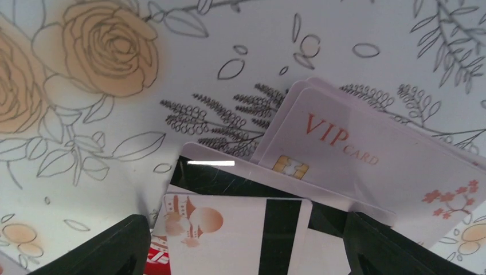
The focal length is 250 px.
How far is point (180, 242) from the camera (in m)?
0.101
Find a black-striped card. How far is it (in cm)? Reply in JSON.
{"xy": [236, 235], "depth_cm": 9.8}
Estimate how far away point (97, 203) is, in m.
0.093
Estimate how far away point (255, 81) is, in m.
0.074
